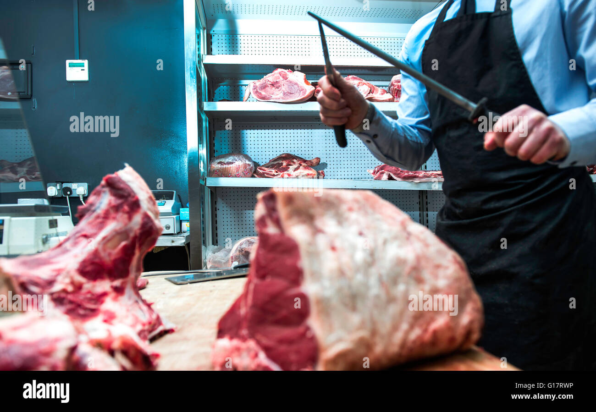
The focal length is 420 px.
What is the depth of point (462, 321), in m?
0.497
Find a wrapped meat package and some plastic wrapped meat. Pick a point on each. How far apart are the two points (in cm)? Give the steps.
Wrapped meat package: pixel (232, 166), depth ≈ 149.6 cm
Plastic wrapped meat: pixel (232, 254), depth ≈ 145.3 cm
Gap across the image ≈ 30.9 cm
Depth gap = 149.6 − 145.3 = 4.3 cm
Straight-line distance = √(gap across the image² + depth gap²) = √(30.9² + 4.3²) = 31.2 cm
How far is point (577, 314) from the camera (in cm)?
69.7
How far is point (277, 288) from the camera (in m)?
0.452
